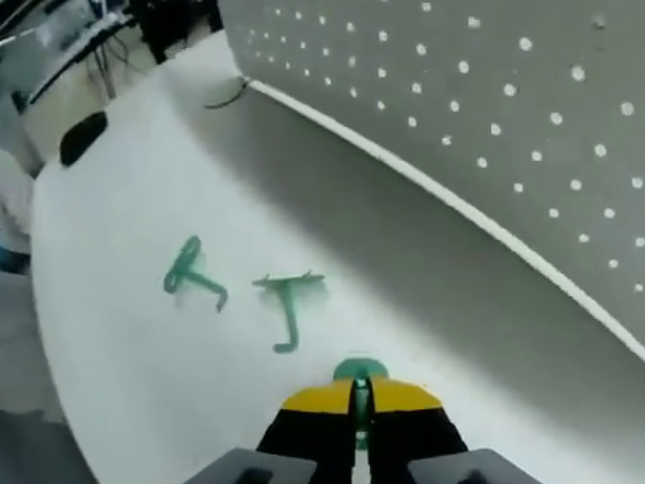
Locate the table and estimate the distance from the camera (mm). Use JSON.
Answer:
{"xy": [144, 370], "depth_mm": 170}

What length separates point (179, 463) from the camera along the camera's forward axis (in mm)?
137

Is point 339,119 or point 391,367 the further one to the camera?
point 339,119

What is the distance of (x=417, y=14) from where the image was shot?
111mm

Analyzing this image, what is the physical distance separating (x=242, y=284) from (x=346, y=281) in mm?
68

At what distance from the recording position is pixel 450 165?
172 millimetres

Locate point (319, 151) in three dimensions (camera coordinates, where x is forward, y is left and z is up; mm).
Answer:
(236, 3, 73)

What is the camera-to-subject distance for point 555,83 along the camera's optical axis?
8.3cm

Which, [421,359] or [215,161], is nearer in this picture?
[421,359]

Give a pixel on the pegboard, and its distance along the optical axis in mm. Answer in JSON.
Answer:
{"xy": [539, 102], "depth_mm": 96}

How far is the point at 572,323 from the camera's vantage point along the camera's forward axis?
14.1 centimetres

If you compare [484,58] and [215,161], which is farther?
[215,161]

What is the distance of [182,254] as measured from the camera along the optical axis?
7.32 inches

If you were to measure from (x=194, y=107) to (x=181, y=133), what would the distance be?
4.5 cm

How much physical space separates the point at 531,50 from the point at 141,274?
0.920 ft

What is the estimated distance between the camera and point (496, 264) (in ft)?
0.562

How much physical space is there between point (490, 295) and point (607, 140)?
11.7 centimetres

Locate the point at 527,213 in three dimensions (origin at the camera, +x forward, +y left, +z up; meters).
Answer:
(0.146, -0.119, 0.017)

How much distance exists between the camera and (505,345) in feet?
0.480
